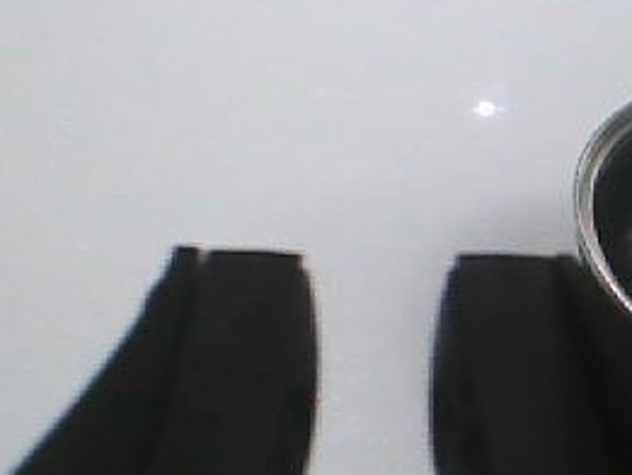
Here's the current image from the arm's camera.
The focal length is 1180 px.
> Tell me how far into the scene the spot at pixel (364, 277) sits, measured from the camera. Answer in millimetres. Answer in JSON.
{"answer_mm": 488}
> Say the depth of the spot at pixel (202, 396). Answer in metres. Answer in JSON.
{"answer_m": 0.091}
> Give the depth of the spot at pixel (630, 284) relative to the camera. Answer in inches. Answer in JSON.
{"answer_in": 14.5}
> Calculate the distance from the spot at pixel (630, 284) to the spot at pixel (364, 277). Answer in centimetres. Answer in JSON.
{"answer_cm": 14.3}
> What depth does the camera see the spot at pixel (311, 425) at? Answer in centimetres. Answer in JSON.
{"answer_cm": 9.3}
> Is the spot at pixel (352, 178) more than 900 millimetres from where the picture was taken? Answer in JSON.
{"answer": false}
